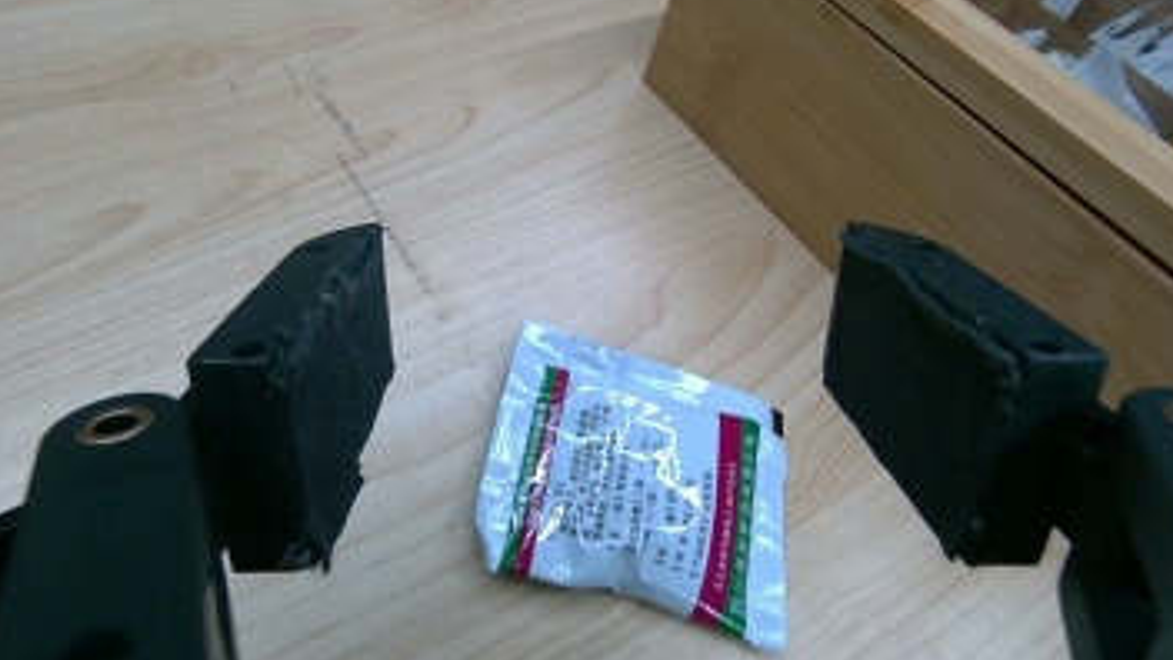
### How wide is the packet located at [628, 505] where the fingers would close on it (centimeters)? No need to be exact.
8 centimeters

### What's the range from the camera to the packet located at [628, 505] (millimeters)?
I'd say 177 millimeters.

